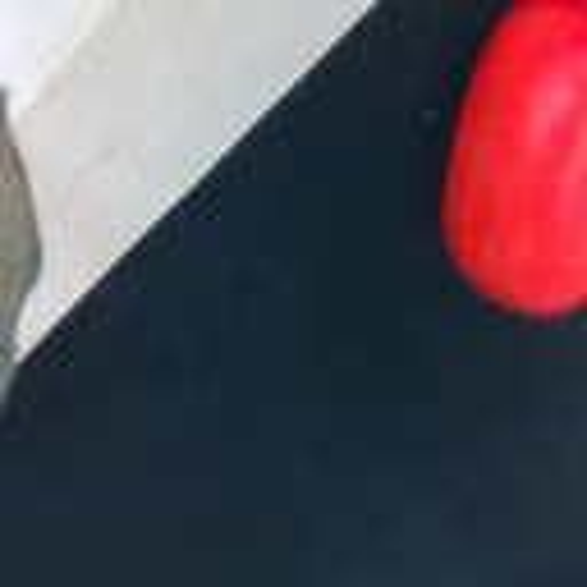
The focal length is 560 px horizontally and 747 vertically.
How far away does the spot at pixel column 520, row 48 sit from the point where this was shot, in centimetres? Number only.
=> 15.2
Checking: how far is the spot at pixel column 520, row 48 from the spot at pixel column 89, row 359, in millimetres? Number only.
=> 173
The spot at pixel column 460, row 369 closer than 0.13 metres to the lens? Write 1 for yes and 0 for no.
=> 0
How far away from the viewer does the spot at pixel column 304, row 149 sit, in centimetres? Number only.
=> 18.8
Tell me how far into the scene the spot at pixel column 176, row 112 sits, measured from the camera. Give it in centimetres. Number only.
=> 18.6
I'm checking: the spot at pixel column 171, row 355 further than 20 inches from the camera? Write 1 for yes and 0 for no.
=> 0
